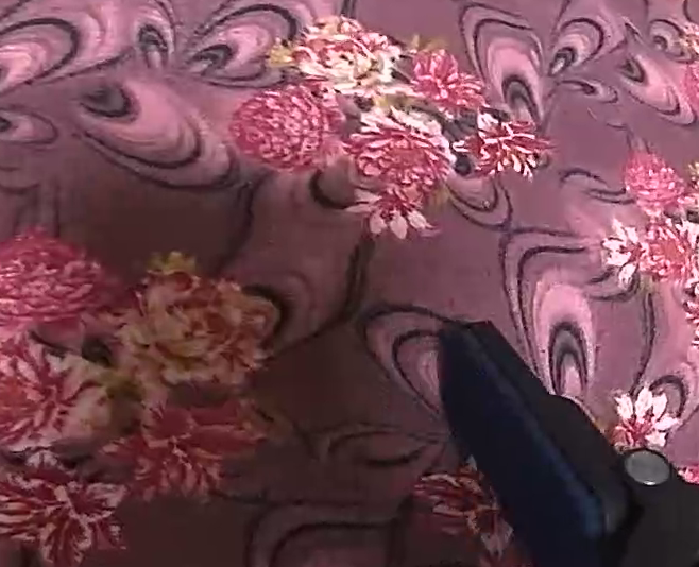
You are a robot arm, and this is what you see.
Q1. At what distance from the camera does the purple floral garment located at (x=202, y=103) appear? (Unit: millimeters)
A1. approx. 115 millimeters

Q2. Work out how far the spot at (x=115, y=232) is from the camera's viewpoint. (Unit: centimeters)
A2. approx. 10 centimeters

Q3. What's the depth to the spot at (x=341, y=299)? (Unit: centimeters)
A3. approx. 11 centimeters

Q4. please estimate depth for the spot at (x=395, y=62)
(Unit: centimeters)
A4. approx. 14 centimeters

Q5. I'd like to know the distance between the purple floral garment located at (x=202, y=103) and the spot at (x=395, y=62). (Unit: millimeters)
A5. approx. 46 millimeters

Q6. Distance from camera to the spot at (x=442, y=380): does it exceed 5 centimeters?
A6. yes

